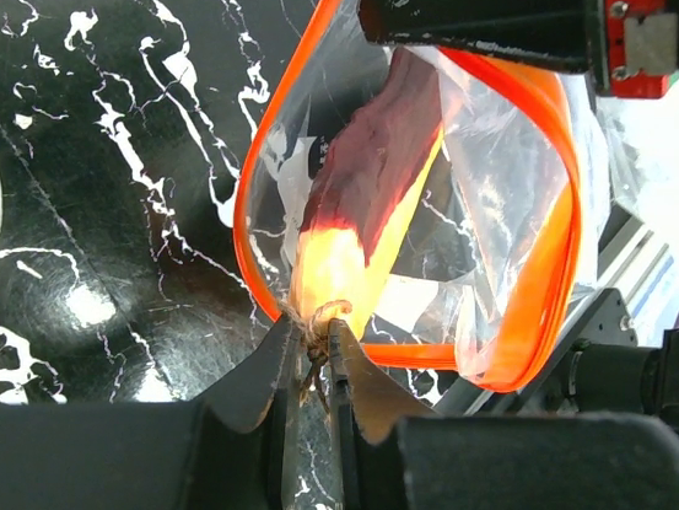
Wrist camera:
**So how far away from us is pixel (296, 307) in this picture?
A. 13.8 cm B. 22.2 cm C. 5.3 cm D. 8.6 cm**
A. 13.8 cm

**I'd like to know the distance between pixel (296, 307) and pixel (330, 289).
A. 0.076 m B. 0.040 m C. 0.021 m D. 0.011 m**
D. 0.011 m

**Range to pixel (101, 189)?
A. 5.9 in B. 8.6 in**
B. 8.6 in

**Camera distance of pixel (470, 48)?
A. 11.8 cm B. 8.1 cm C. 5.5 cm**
A. 11.8 cm

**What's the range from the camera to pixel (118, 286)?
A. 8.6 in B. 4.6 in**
A. 8.6 in

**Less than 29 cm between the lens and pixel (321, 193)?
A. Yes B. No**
A. Yes

